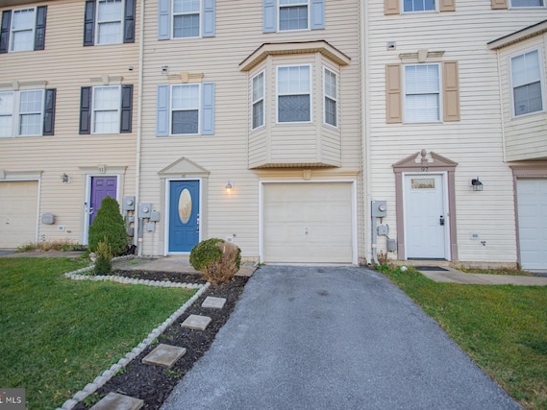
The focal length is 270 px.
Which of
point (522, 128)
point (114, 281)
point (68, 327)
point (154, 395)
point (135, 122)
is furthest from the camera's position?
point (135, 122)

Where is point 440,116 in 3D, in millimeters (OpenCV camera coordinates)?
(4373, -2320, 7224)

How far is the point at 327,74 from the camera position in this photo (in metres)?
7.30

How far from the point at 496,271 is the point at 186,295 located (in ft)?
23.9

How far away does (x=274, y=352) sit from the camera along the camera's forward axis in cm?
317

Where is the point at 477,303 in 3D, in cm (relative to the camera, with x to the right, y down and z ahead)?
(328, 160, 446)

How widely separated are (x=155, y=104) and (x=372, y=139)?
253 inches

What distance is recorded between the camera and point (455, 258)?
22.8 feet

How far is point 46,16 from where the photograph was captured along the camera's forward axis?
875cm

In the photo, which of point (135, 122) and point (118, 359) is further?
point (135, 122)

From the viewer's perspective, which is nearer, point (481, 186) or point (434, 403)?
point (434, 403)

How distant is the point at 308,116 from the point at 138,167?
515cm

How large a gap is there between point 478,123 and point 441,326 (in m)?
5.88

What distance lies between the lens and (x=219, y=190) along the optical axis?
7.74m

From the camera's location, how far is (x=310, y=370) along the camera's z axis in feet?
9.40

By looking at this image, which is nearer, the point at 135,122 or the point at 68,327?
the point at 68,327

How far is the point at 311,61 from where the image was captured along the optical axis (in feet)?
23.1

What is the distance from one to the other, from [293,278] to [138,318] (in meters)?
3.12

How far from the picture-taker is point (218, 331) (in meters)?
3.60

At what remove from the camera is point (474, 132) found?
280 inches

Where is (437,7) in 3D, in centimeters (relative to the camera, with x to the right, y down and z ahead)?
(436, -527, 733)

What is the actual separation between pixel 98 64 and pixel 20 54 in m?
2.89

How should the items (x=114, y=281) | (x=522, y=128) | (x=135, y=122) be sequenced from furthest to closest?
(x=135, y=122) → (x=522, y=128) → (x=114, y=281)
